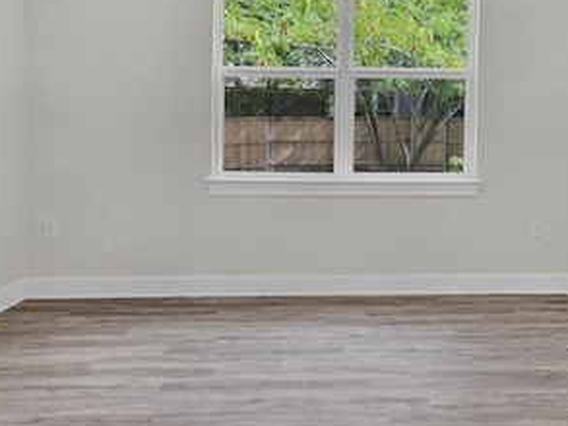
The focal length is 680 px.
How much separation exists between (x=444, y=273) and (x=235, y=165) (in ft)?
5.29

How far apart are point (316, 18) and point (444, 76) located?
96 centimetres

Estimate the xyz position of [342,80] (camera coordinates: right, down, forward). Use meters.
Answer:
(0.40, -0.91, 4.58)

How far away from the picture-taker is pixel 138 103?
4.62m

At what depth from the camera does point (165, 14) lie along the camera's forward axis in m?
4.54

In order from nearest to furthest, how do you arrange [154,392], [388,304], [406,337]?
[154,392] → [406,337] → [388,304]

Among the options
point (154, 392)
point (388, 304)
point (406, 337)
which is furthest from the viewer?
point (388, 304)

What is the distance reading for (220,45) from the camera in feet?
15.1

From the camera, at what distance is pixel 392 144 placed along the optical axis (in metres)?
4.66

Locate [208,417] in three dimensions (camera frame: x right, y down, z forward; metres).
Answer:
(-0.29, 0.80, 2.86)

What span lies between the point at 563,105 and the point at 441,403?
2496 millimetres

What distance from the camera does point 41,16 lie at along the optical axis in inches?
180

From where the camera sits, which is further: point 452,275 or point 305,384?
point 452,275

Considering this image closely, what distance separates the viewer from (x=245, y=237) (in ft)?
15.4

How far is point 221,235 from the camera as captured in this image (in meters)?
4.71

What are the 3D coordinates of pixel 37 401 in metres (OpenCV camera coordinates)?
(-1.02, 0.78, 3.08)

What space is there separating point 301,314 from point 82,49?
2.26 m

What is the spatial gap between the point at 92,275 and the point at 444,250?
2376 millimetres

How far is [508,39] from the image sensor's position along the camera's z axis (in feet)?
14.5

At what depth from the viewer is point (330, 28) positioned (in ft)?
15.0

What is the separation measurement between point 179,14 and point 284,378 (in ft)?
8.35

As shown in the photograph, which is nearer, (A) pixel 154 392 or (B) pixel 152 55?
(A) pixel 154 392
